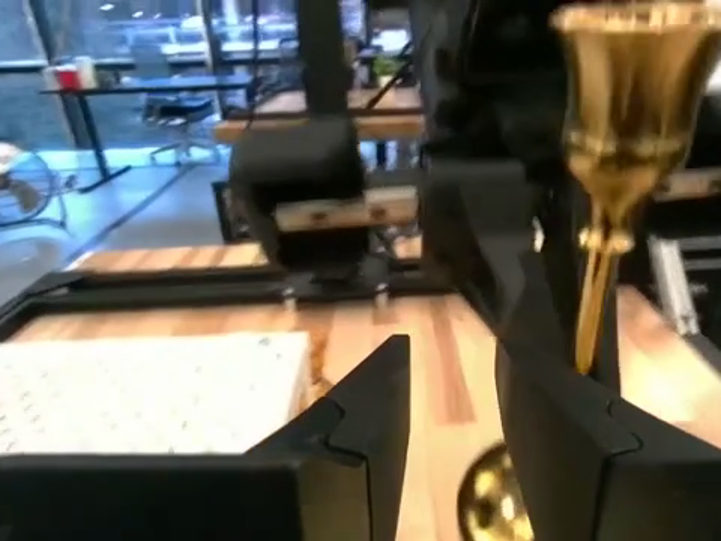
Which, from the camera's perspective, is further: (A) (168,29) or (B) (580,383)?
(A) (168,29)

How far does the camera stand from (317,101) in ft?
1.767

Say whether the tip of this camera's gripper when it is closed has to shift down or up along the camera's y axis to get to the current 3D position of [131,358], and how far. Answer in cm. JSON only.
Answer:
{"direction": "down", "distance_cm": 3.0}

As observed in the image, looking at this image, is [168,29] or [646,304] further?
[168,29]

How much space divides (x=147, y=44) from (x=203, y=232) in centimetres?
198.4

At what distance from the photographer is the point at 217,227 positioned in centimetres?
346.8

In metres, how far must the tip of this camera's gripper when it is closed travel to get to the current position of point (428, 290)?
0.521

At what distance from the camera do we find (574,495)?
6.5 cm

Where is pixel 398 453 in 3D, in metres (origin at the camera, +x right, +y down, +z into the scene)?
(0.007, 0.032, 0.084)

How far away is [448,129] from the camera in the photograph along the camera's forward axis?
0.158 m

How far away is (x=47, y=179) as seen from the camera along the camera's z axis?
4.143 m

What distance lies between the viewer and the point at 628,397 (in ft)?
1.360

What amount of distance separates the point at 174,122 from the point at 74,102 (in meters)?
0.848

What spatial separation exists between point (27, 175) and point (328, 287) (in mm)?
4455

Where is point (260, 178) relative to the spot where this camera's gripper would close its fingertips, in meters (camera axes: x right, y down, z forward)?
(-0.051, -0.048, 0.042)

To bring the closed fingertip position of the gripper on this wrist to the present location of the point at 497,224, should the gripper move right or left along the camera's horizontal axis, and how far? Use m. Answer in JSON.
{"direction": "right", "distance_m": 0.024}

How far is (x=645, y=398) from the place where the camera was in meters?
0.410

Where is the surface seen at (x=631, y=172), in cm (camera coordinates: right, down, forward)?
(5.3, -1.9, 8.9)

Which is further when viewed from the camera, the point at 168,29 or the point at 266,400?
the point at 168,29

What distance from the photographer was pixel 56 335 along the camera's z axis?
59.8 cm

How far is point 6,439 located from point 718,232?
0.321m

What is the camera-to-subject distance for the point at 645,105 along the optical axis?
0.266 feet

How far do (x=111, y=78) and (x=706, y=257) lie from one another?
15.856ft

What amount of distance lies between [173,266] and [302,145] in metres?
0.663

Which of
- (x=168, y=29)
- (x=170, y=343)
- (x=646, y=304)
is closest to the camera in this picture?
(x=170, y=343)

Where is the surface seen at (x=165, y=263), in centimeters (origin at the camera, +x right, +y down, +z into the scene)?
(-29.3, -1.0, 77.4)

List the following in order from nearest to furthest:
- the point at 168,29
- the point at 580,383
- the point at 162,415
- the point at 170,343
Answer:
1. the point at 580,383
2. the point at 162,415
3. the point at 170,343
4. the point at 168,29
